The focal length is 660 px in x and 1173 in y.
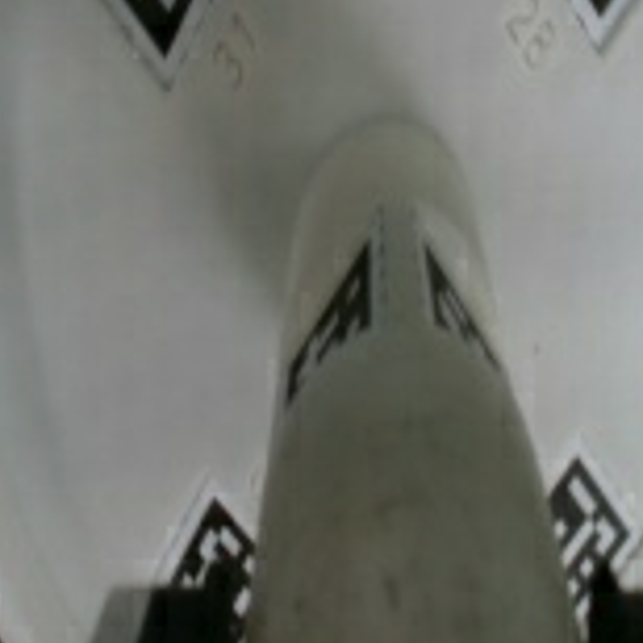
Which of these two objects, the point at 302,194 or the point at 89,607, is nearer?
the point at 302,194

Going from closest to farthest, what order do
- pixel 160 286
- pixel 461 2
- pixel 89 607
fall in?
pixel 461 2
pixel 160 286
pixel 89 607

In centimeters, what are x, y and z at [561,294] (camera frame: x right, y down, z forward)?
(5.5, -0.3, 14.7)

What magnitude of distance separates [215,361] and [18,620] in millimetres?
57

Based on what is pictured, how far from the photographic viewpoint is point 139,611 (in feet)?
0.274

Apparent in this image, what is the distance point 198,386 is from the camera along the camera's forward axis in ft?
0.519

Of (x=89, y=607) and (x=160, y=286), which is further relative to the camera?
(x=89, y=607)

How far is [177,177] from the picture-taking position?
146mm

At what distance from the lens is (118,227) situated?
0.149 m

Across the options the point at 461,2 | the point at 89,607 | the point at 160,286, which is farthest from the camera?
the point at 89,607

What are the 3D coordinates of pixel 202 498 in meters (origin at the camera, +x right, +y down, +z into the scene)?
(-0.029, 0.025, 0.166)

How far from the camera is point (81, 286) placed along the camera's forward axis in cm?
15.3

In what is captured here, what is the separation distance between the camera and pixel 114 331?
156 millimetres

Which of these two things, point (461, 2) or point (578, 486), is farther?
point (578, 486)

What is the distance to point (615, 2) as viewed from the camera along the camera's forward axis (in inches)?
5.09

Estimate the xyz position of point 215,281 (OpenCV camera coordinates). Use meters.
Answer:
(-0.024, -0.005, 0.151)

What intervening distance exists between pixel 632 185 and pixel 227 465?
0.330ft

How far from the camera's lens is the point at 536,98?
136 millimetres

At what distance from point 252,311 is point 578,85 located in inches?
3.02

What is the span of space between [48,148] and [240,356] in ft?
0.157

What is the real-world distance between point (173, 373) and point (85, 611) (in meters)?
0.046

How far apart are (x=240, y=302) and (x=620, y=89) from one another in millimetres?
87

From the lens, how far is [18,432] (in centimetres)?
16.2
